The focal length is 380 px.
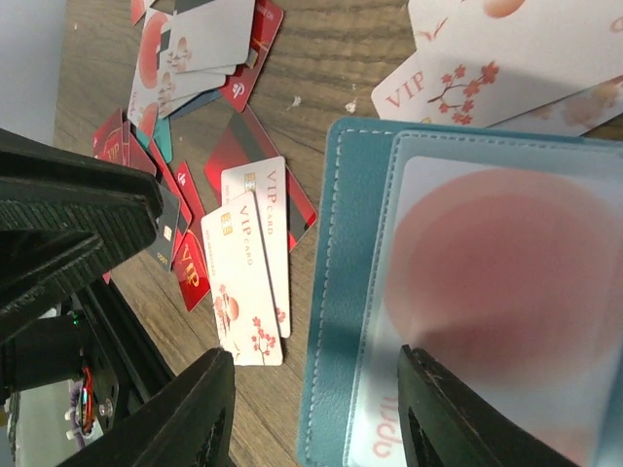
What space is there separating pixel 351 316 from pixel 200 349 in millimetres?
169

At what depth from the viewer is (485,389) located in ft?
0.297

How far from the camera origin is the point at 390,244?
0.093m

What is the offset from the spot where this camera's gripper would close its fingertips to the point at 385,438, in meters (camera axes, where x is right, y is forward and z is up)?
(0.019, 0.006, -0.021)

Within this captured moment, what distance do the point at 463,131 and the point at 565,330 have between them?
4.9cm

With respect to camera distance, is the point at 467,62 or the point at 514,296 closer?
the point at 514,296

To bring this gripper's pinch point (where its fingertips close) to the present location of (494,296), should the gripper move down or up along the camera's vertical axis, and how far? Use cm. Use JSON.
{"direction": "up", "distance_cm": 2.0}

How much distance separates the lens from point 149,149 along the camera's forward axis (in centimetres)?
28.4

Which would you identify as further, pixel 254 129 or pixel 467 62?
pixel 254 129

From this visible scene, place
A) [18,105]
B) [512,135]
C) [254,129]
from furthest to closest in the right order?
[18,105] > [254,129] > [512,135]

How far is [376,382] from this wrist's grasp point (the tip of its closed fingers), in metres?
0.018

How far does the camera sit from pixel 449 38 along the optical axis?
0.123m

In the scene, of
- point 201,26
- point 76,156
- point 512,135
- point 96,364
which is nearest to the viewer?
point 512,135

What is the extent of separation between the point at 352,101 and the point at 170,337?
20.5 centimetres

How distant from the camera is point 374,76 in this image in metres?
0.144

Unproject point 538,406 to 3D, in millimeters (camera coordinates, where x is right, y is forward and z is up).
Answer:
(53, 87, -40)

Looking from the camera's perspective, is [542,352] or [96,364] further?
[96,364]

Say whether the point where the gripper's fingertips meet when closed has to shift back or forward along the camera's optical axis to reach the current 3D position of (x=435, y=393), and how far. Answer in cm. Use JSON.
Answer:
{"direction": "back", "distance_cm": 2.5}

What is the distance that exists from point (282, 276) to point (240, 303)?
0.036 m

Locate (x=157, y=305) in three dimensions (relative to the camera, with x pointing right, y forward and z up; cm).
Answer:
(-11.3, 28.1, -5.4)

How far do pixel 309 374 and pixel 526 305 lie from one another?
0.187 ft

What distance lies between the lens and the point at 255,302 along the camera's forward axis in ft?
0.635

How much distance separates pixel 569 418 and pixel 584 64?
0.088 meters

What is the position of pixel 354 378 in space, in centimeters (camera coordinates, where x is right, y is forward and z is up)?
(1.2, 10.2, -3.9)

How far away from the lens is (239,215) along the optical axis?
0.660ft

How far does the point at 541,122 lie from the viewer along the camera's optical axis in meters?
0.105

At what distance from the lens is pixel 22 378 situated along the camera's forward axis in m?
0.328
